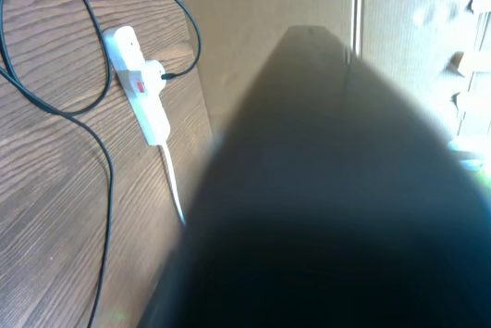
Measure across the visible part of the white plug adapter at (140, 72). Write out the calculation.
Physical size ≈ 20.0 cm
Endpoints: (120, 27), (169, 135)
Size in the image = sqrt((169 - 120)^2 + (135 - 27)^2) = 119 px
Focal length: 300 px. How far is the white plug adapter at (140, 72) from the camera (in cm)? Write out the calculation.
Depth = focal length * physical size / size in the image = 300 * 20.0 / 119 = 50.4 cm
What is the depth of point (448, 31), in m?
0.749
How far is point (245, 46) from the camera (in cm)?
79.9
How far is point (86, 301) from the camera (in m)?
0.396
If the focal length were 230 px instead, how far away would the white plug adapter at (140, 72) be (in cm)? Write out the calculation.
Depth = focal length * physical size / size in the image = 230 * 20.0 / 119 = 38.7 cm
